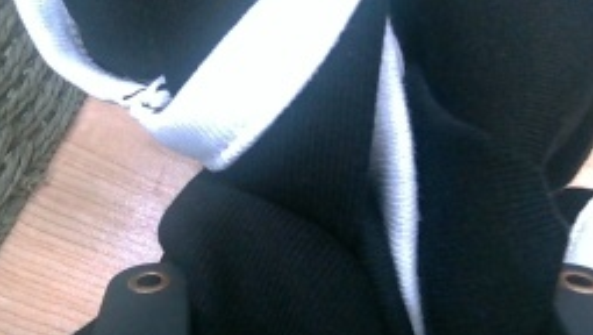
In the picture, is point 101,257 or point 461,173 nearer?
point 461,173

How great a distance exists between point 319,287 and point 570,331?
3.1 cm

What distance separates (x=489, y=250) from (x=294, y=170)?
2.8 cm

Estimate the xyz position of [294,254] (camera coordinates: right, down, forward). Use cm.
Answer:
(0.0, 1.2, 6.9)

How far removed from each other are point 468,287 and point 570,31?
0.04 m

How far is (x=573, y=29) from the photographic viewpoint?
7.3 centimetres

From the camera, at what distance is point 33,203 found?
17.0 cm

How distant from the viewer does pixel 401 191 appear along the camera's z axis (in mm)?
71

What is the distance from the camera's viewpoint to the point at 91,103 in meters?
0.19

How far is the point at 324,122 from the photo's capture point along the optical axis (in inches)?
2.61

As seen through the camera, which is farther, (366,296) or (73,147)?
(73,147)

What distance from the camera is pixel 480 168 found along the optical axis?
0.07 metres

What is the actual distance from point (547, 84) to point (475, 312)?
0.03 metres

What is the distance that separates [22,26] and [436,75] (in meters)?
0.13

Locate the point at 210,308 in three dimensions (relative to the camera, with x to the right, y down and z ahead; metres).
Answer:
(-0.012, 0.019, 0.067)

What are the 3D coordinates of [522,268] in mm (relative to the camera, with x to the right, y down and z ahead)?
(29, 13, 66)

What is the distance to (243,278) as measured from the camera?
6.8cm

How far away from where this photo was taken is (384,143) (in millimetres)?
71

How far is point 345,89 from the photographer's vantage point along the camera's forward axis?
0.216 ft

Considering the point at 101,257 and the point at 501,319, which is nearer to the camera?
the point at 501,319
